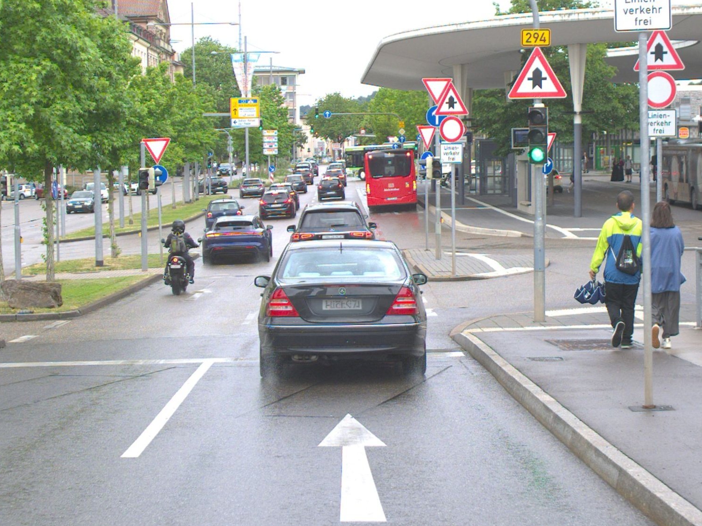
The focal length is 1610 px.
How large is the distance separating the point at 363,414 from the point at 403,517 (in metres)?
4.65

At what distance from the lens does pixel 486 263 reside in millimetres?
40029

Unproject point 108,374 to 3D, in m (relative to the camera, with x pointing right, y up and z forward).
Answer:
(-2.62, -1.20, 17.33)

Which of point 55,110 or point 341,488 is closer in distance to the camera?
point 341,488

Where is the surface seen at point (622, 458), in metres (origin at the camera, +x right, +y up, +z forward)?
(1.68, -1.20, 9.98)

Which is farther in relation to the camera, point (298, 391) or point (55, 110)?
point (55, 110)

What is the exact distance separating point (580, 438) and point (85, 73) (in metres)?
20.5

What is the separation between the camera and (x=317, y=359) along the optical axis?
15087mm

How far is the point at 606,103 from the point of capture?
7630 cm

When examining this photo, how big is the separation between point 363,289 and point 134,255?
35.4 m

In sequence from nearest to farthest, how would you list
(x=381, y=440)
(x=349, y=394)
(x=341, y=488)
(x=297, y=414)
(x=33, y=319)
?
1. (x=341, y=488)
2. (x=381, y=440)
3. (x=297, y=414)
4. (x=349, y=394)
5. (x=33, y=319)

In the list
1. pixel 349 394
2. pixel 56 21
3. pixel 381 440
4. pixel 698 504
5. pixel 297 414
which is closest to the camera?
pixel 698 504

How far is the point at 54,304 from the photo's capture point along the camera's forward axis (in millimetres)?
28079

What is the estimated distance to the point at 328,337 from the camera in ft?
49.3

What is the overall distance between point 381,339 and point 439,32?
53.7 metres

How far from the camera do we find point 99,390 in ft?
51.2

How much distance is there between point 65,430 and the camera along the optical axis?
40.8 ft

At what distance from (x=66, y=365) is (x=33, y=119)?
1117cm

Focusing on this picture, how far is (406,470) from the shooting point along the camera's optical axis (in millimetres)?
10324

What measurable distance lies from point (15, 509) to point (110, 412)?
5.13 metres

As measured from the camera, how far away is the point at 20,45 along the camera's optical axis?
98.5ft

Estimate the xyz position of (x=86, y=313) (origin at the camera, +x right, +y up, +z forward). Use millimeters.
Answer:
(-4557, -860, 27556)

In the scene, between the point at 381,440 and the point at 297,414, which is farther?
the point at 297,414
